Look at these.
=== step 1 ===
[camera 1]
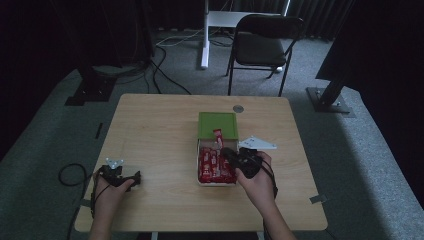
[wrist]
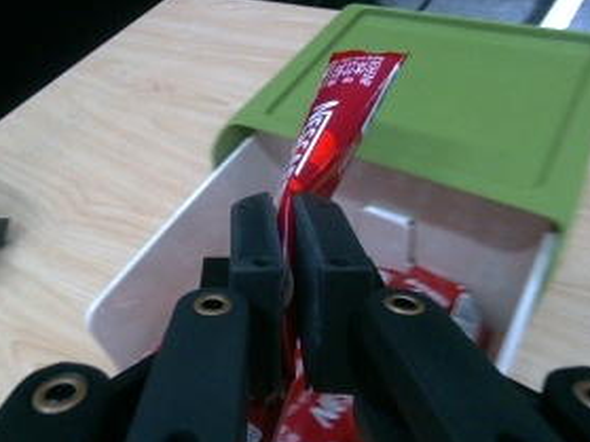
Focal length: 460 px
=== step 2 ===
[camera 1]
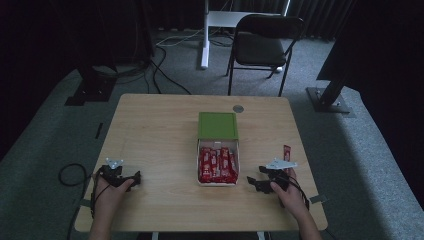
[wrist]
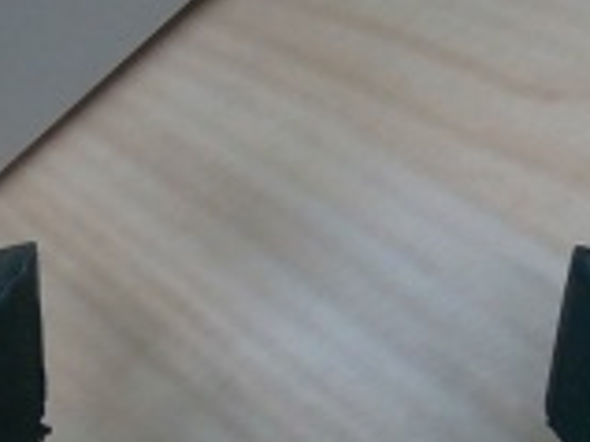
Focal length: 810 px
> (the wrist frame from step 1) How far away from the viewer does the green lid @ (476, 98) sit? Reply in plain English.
Roughly 21.2 cm.
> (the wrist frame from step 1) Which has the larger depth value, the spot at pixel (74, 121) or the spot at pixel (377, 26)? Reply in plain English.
Farther: the spot at pixel (74, 121)
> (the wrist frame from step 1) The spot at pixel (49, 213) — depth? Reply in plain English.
Roughly 37.0 cm.
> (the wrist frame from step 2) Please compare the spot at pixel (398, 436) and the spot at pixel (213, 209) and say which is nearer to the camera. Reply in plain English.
the spot at pixel (398, 436)
